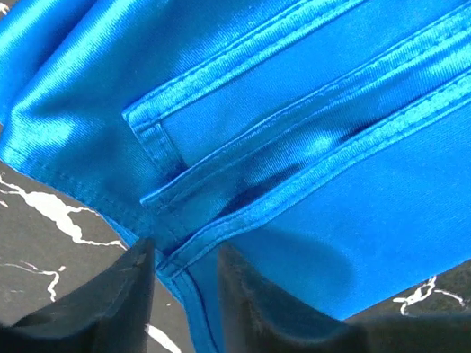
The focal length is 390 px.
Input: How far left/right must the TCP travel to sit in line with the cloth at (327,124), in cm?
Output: right 4.5
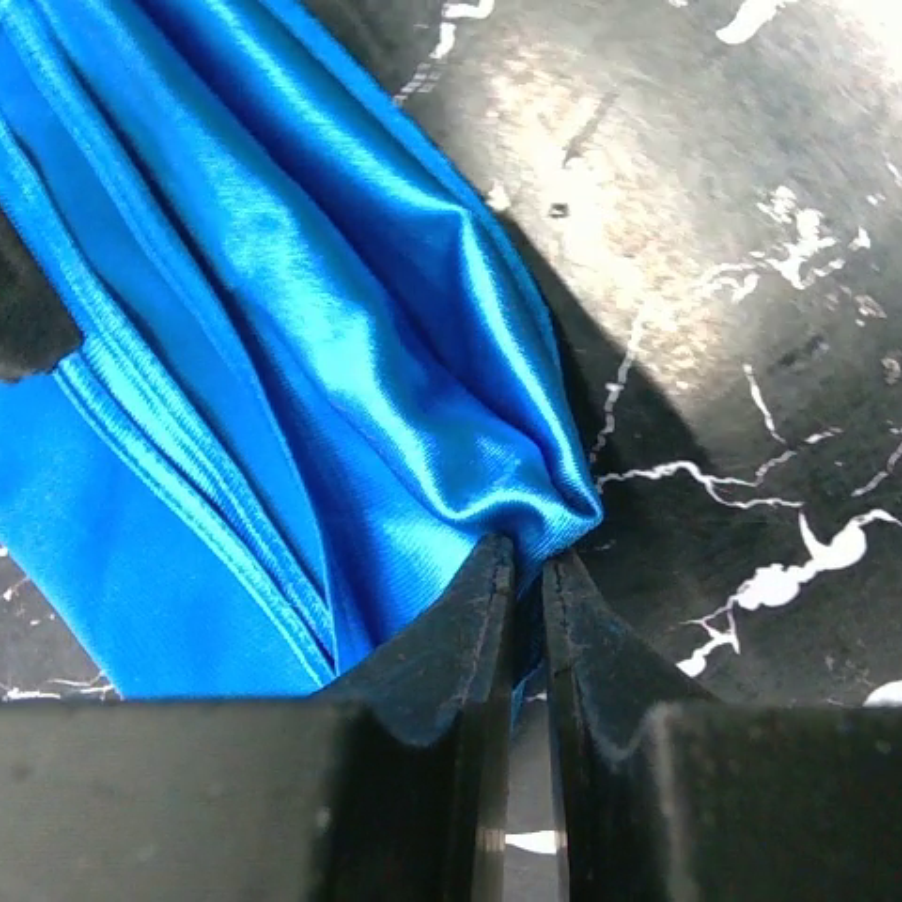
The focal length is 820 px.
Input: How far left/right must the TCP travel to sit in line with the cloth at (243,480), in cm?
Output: left 6.8
